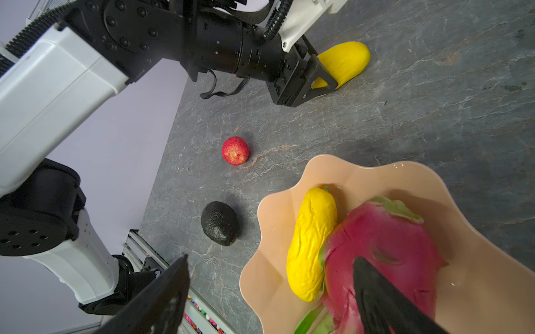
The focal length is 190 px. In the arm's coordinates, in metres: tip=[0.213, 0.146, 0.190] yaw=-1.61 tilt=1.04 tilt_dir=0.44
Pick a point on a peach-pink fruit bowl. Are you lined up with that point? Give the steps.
Peach-pink fruit bowl: pixel (376, 173)
Spot straight below the gripper: (335, 258)
Offset right in the picture ≈ 0.042 m
Offset up in the picture ≈ 0.074 m
Picture right, in the arm's axes = (cos(yaw), sin(yaw)) = (cos(-1.61), sin(-1.61)) = (-0.039, -0.999)
Picture up, in the arm's axes = (-sin(yaw), cos(yaw)) = (0.999, -0.039)
Move = offset right * picture right + offset up * picture up = 0.042 * (-0.039, -0.999) + 0.074 * (0.999, -0.039) = (0.072, -0.045) m
New position = tip + move = (0.213, 0.146) + (0.072, -0.045) = (0.285, 0.101) m
Distance to move = sqrt(0.072^2 + (-0.045)^2) = 0.085 m
Lined up (within 0.02 m)? 0.085 >= 0.02, so no
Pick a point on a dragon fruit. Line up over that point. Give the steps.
Dragon fruit: pixel (385, 231)
Spot straight below the gripper: (335, 258)
Offset right in the picture ≈ 0.043 m
Offset up in the picture ≈ 0.019 m
Picture right, in the arm's axes = (cos(yaw), sin(yaw)) = (cos(-1.61), sin(-1.61)) = (-0.039, -0.999)
Picture up, in the arm's axes = (-sin(yaw), cos(yaw)) = (0.999, -0.039)
Move = offset right * picture right + offset up * picture up = 0.043 * (-0.039, -0.999) + 0.019 * (0.999, -0.039) = (0.017, -0.044) m
New position = tip + move = (0.213, 0.146) + (0.017, -0.044) = (0.230, 0.102) m
Distance to move = sqrt(0.017^2 + (-0.044)^2) = 0.047 m
Lined up before moving (within 0.02 m)? 0.047 >= 0.02, so no
